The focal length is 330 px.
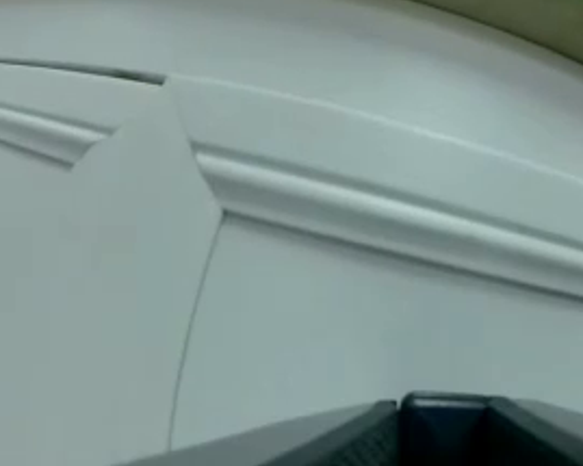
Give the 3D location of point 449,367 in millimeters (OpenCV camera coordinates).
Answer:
(59, 55, 114)

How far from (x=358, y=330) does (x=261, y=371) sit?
46mm

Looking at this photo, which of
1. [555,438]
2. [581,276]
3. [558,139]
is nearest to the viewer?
[555,438]

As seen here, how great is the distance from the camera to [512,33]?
0.471 feet

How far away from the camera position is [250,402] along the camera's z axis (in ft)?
0.46

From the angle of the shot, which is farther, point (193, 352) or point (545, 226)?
point (193, 352)

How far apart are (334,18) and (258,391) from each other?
0.18 meters

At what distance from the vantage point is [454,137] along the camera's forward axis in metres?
0.13

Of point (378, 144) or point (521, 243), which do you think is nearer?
point (521, 243)

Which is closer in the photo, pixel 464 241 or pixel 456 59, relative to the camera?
pixel 464 241

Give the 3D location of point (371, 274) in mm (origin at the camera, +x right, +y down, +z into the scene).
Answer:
(31, 17, 130)

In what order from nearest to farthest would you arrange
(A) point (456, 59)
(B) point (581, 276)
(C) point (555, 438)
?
(C) point (555, 438), (B) point (581, 276), (A) point (456, 59)

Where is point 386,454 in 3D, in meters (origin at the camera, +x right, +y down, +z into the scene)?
(0.026, 0.075, 0.095)

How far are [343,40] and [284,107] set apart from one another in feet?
0.17

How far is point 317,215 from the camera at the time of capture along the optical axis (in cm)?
13.6

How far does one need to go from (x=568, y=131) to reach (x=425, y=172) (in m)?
0.09

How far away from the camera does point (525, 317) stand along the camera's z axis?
0.11m

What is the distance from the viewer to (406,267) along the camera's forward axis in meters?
0.13

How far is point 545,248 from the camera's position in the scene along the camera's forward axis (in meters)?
0.10

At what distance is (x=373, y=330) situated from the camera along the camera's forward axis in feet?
0.41

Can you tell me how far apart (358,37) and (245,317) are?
143 mm

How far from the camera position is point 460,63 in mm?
142

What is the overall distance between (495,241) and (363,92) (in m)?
0.09
